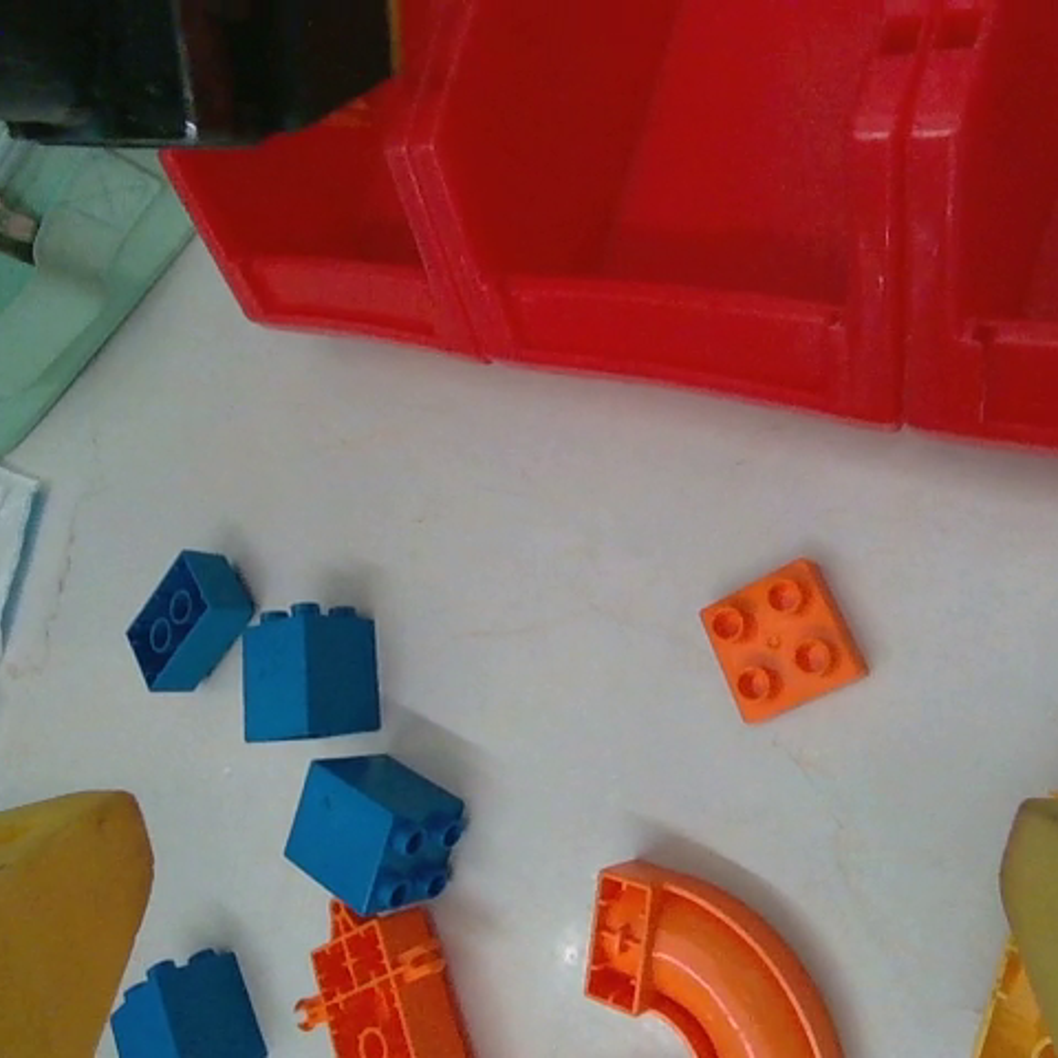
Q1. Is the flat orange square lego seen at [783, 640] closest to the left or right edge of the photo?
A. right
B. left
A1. A. right

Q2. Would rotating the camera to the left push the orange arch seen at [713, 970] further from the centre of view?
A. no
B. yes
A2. B. yes

